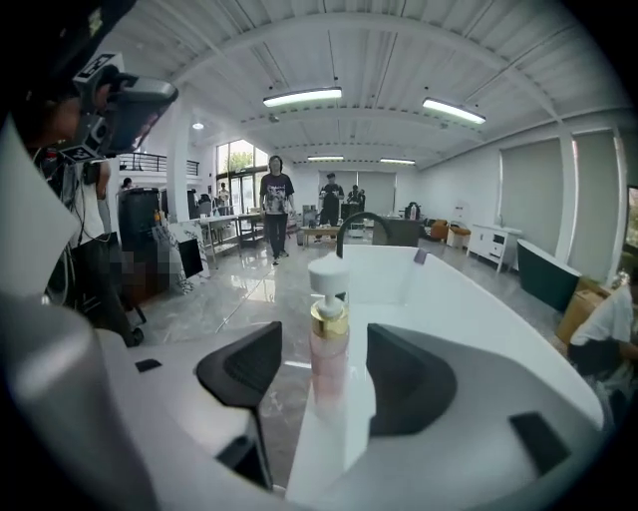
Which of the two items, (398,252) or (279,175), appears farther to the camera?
(279,175)

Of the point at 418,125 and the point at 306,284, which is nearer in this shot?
the point at 306,284

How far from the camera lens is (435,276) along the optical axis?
891 mm

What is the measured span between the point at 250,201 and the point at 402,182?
722.0cm

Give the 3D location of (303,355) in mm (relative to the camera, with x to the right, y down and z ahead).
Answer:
(-129, 655, 842)

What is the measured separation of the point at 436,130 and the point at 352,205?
11.041 ft

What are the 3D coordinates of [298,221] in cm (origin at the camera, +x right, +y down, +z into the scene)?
(-111.1, -138.9, 646.3)

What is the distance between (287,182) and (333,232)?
4.360 ft

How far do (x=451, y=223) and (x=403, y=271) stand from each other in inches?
157.77

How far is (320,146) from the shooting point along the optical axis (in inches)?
165.98

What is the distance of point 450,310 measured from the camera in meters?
0.69

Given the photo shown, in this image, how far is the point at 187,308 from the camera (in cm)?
116.1

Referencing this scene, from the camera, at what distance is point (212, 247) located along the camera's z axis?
2.17 m

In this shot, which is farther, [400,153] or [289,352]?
[400,153]

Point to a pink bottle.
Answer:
(326, 333)

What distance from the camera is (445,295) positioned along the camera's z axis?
2.493 ft

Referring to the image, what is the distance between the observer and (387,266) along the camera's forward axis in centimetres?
121.7

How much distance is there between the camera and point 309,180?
19.714 ft
